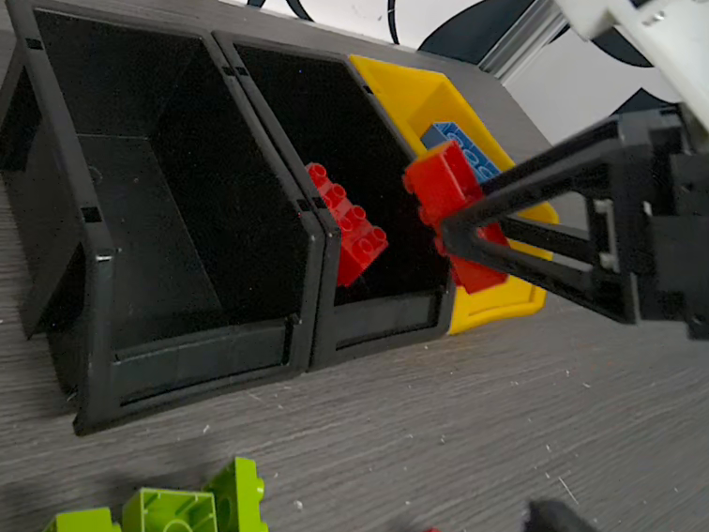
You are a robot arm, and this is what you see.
point [133, 143] depth estimate	37 centimeters
point [74, 60] vs point [670, 1] depth delta	4 centimeters
point [133, 143] to point [379, 475] straight line	22 centimeters
